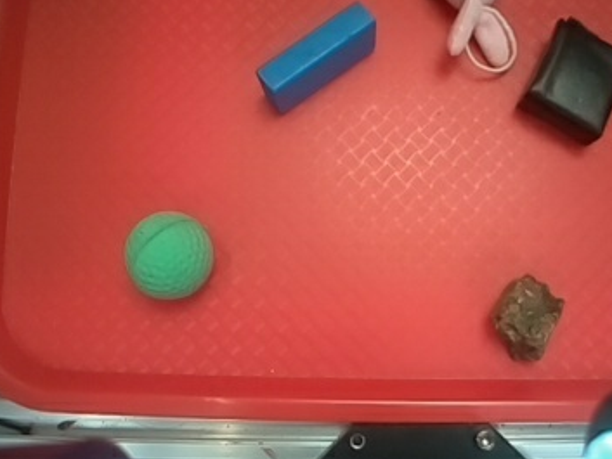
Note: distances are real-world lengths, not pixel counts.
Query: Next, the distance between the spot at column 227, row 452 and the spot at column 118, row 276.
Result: About 102 mm, straight-line.
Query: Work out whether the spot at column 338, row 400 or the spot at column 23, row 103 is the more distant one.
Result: The spot at column 23, row 103 is further.
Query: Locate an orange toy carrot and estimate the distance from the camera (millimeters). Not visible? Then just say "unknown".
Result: unknown
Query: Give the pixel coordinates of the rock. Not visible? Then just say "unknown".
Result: column 529, row 314
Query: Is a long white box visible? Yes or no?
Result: No.
